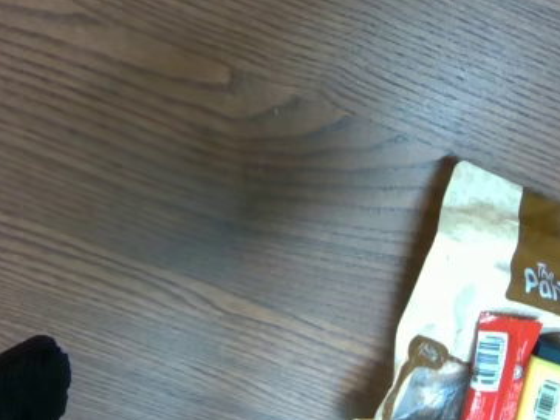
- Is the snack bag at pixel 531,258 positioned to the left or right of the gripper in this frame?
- right
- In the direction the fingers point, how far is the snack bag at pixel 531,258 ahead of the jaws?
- 14.9 cm
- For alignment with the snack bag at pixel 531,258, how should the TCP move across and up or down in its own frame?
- right 11.0 cm, then down 7.6 cm
